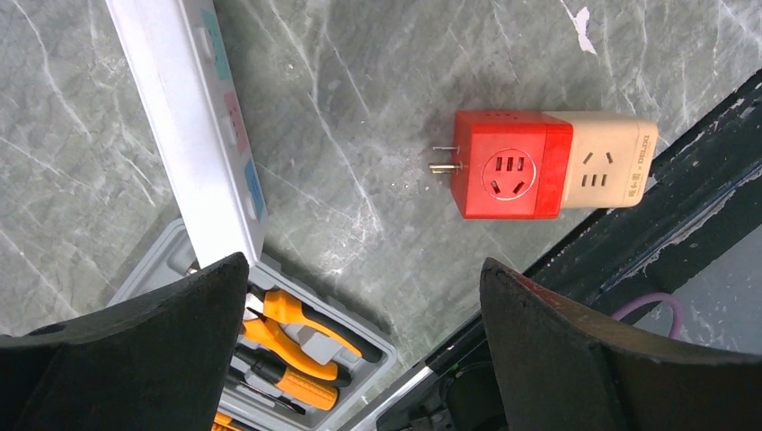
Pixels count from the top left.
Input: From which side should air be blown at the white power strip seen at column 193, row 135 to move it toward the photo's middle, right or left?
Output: left
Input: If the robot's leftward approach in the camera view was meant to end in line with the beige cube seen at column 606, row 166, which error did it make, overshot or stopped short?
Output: overshot
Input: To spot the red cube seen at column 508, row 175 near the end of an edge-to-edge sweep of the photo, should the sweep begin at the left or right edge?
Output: left
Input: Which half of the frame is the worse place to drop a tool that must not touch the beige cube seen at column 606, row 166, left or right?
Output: right
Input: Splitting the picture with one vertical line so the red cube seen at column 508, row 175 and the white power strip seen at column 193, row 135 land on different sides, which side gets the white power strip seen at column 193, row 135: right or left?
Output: left
